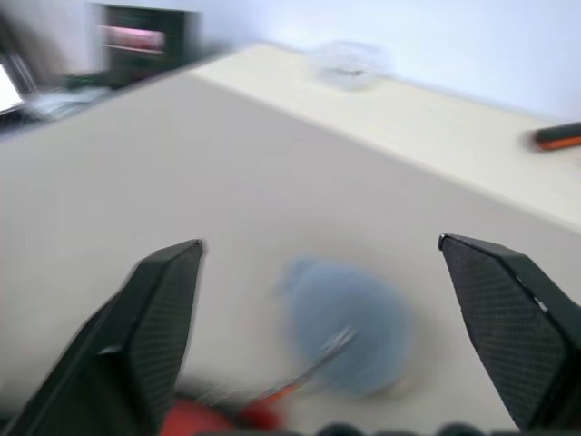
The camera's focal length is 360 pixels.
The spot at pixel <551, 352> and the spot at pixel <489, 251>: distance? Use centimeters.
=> Somewhere around 2.5 centimeters.
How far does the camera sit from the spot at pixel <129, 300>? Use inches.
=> I'd estimate 2.7 inches.
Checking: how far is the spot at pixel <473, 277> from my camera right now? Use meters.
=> Around 0.088 meters.
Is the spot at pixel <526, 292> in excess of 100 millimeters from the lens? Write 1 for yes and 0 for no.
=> 0
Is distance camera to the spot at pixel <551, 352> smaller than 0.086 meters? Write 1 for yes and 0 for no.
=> 1
